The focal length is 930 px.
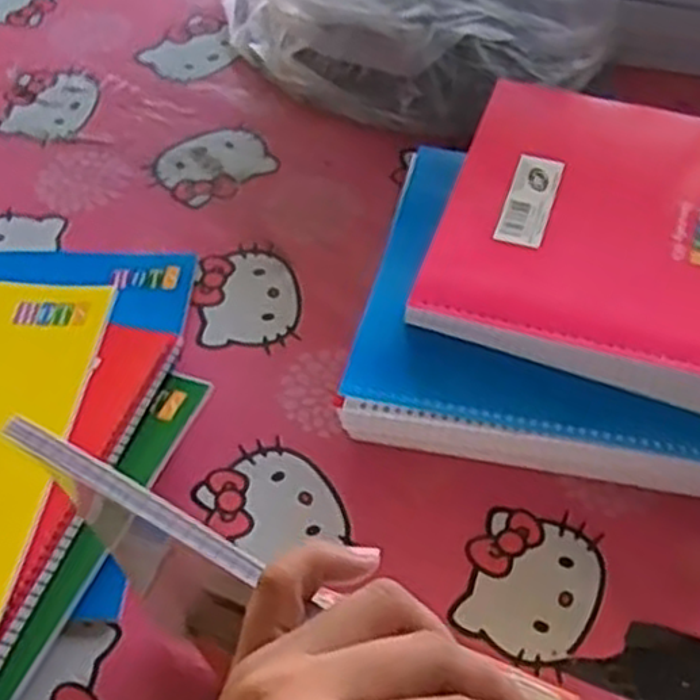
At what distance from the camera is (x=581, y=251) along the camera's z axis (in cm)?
52.1

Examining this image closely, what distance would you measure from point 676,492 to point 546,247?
0.515 ft

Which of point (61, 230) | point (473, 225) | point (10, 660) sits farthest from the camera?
point (61, 230)

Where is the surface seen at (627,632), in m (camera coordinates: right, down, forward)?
(0.143, 0.146, 0.471)

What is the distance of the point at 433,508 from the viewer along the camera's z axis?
521mm

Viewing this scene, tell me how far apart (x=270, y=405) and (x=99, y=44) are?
15.27 inches

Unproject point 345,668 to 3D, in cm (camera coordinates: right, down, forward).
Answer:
(-0.1, 8.3, 24.4)

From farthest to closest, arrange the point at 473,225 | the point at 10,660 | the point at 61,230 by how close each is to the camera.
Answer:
the point at 61,230
the point at 473,225
the point at 10,660

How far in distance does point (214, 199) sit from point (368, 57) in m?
0.155

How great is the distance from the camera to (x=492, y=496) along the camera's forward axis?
0.522 metres

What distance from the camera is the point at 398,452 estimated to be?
54.5cm

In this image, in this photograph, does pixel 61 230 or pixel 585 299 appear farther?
pixel 61 230

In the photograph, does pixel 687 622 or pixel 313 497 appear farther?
pixel 313 497

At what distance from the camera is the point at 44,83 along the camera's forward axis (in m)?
0.756

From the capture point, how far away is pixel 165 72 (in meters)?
0.767

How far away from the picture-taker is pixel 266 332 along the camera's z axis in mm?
604

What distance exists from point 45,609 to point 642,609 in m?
0.306

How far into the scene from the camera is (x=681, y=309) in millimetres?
494

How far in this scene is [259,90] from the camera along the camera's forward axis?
2.459ft

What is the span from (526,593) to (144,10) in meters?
0.591

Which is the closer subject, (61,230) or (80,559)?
(80,559)

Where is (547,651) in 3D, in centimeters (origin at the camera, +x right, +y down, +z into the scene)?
(10.1, 15.5, 47.0)

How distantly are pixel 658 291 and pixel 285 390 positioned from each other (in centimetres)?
23.1
